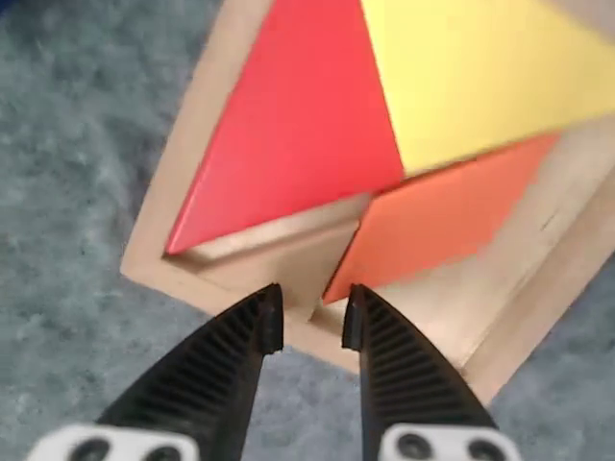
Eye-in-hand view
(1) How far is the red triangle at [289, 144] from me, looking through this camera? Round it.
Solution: around 11cm
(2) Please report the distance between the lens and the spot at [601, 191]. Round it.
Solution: around 12cm
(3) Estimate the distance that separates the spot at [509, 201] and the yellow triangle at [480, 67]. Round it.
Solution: around 4cm
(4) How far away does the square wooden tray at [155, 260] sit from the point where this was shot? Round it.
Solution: around 12cm
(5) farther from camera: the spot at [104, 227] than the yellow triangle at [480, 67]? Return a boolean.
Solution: true
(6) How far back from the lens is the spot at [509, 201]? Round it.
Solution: around 12cm
